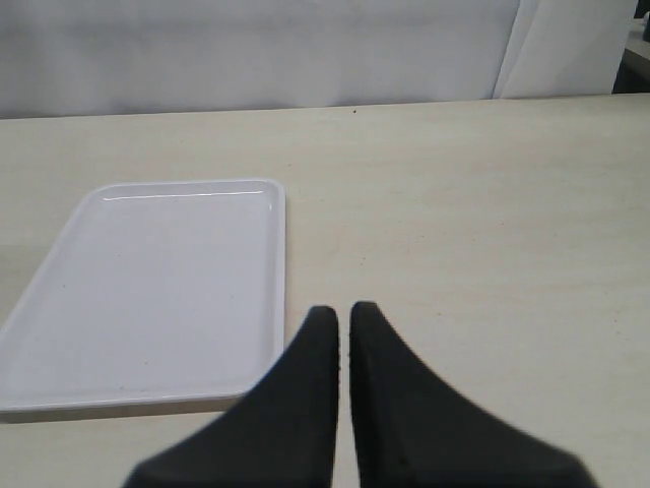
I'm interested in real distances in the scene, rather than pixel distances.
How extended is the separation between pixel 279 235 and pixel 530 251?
0.669 feet

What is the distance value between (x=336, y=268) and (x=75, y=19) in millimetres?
475

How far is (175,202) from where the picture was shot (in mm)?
468

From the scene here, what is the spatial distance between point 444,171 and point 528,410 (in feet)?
0.910

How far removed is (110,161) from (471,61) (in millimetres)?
461

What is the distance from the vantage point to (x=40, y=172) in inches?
20.51

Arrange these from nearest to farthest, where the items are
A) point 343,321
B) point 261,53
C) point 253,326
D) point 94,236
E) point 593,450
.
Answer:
point 343,321, point 593,450, point 253,326, point 94,236, point 261,53

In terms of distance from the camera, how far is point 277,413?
0.070m

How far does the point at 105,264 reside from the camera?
1.295ft

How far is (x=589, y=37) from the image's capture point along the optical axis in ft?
2.104

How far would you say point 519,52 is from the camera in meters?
0.650

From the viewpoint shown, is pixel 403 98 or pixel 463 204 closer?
pixel 463 204

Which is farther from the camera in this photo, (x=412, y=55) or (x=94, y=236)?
(x=412, y=55)

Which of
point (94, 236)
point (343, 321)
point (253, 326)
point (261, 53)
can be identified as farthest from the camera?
point (261, 53)

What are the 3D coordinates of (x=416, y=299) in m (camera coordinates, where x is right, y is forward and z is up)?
(0.067, 0.361, -0.055)

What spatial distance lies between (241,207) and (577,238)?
0.292 meters

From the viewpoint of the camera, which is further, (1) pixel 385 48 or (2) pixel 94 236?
(1) pixel 385 48

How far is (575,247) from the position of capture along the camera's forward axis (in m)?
0.411

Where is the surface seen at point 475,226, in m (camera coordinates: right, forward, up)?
(0.132, 0.436, -0.003)

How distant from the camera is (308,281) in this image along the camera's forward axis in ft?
1.236

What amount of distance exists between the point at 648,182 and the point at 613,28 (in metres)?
0.251

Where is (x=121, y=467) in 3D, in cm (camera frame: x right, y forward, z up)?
(-10.6, 26.4, -12.7)

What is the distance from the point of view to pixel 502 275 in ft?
1.259
